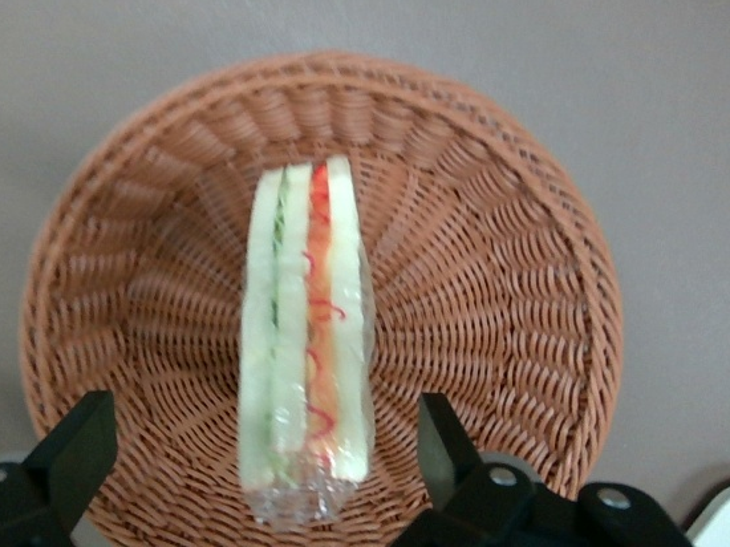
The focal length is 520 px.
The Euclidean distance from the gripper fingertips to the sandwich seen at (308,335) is four centimetres.
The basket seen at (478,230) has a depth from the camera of twenty-eight centimetres.
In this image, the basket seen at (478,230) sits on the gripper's right.
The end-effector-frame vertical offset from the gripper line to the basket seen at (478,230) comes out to three centimetres up.
